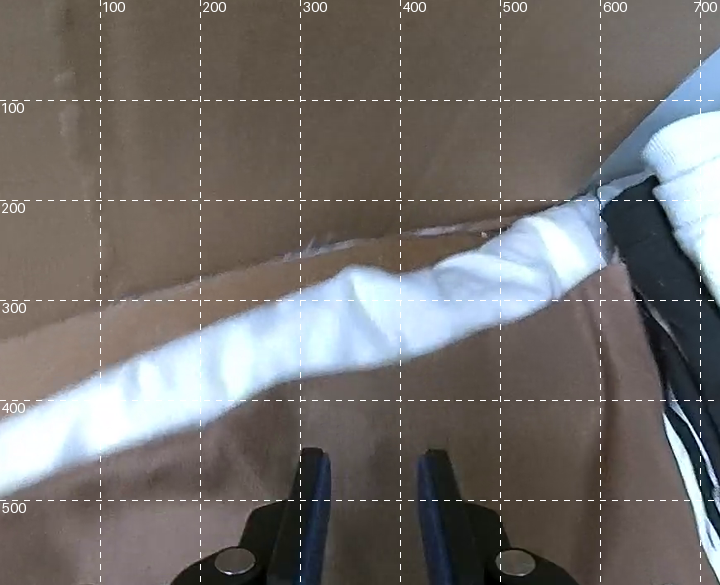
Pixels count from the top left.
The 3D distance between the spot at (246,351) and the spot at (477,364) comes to 85 mm.
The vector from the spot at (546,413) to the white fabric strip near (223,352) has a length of 123 mm.
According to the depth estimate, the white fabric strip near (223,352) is 169 mm from the camera.
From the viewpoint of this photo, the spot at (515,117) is 158 mm away.
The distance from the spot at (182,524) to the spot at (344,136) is 127 mm.
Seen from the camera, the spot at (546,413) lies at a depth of 183 mm.
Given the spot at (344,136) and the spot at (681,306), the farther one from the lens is the spot at (681,306).
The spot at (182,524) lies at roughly 142 mm from the camera.
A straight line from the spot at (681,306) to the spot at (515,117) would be 121 mm long.
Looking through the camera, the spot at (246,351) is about 170 mm away.
